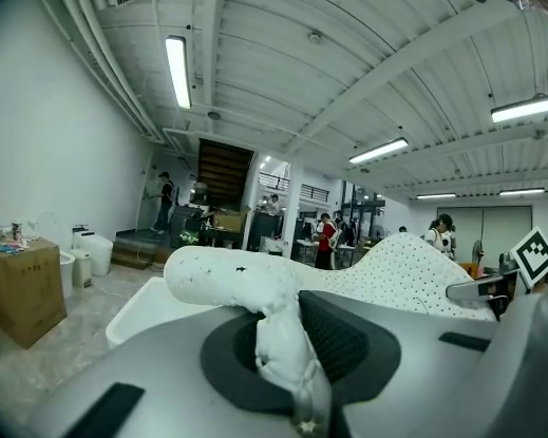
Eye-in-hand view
Query: Estimate how far from the lens point 367,220 is. (in m)
Result: 4.7
Query: What's the range from the camera to point 359,144? (in m)
Result: 2.6
Query: How far back from the lens is point 265,134? (in m)
Result: 3.0
Query: What's the camera's distance to point 369,194? (in m)
Result: 4.7
Query: How far is point 289,139 from where the picture was taken? (in m)
Result: 3.1
